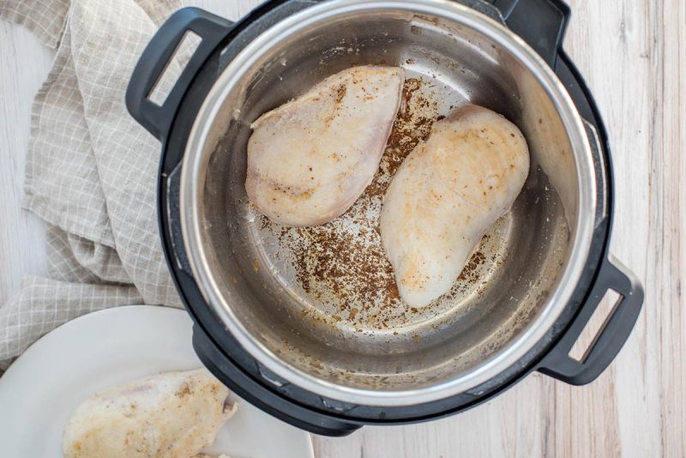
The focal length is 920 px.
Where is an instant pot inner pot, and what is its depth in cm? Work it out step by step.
Location: (306, 260)
Opposite edges: (314, 376), (468, 28)
Span in pixels = sqrt((468 - 314)^2 + (376 - 28)^2) = 381 px
True span: about 24.4 cm
Distance from the camera = focal length * true span / span in pixels = 920 * 24.4 / 381 = 58.9 cm
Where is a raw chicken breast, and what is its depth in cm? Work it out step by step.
Location: (449, 198)
Opposite edges: (400, 292), (497, 114)
Span in pixels = sqrt((497 - 400)^2 + (292 - 114)^2) = 203 px
True span: about 12.8 cm
Distance from the camera = focal length * true span / span in pixels = 920 * 12.8 / 203 = 58.0 cm
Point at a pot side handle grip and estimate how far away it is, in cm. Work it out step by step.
Location: (160, 62)
Opposite edges: (138, 122), (205, 12)
Span in pixels = sqrt((205 - 138)^2 + (122 - 12)^2) = 129 px
True span: about 7.2 cm
Distance from the camera = focal length * true span / span in pixels = 920 * 7.2 / 129 = 51.3 cm
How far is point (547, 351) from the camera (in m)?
0.527
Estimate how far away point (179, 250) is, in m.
0.523
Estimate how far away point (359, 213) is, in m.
0.625
